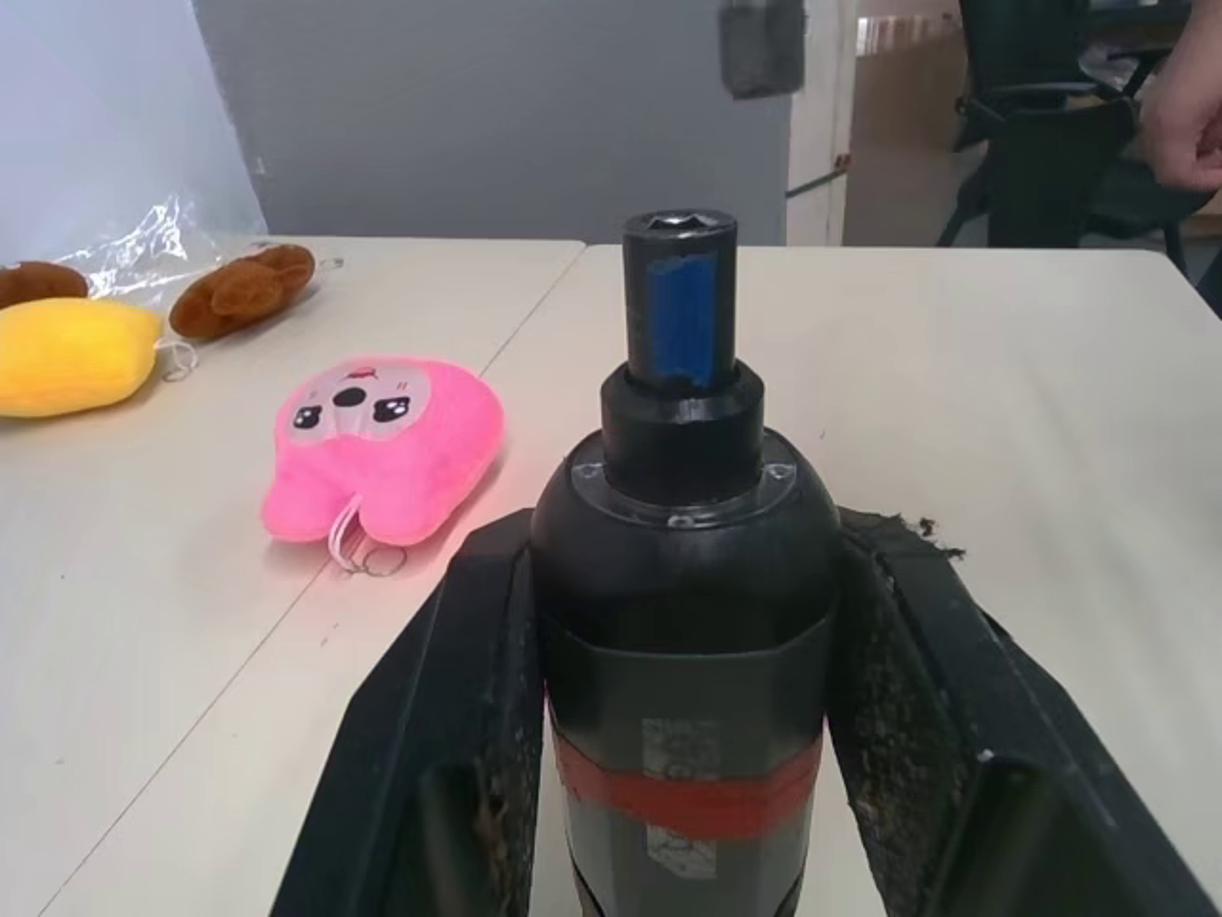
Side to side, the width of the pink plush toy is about 8 centimetres.
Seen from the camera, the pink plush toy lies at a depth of 28 centimetres.
